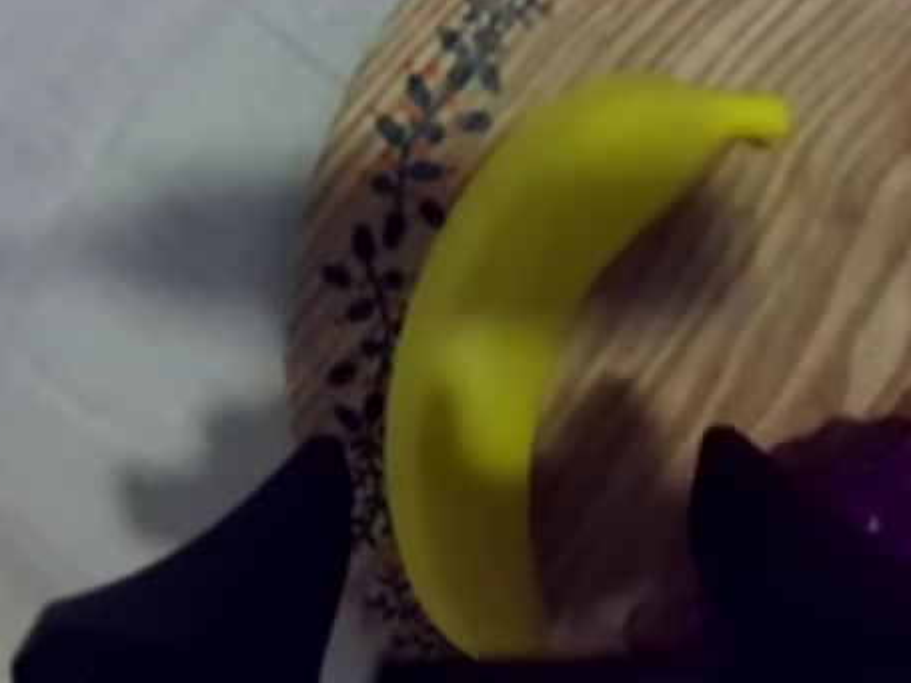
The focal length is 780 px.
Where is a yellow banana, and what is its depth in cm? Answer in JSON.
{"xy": [519, 331], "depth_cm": 15.8}
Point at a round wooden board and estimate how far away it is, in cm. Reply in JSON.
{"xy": [837, 231], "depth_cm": 19.1}
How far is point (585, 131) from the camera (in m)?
0.157
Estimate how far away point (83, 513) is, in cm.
20.5
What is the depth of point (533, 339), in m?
0.160
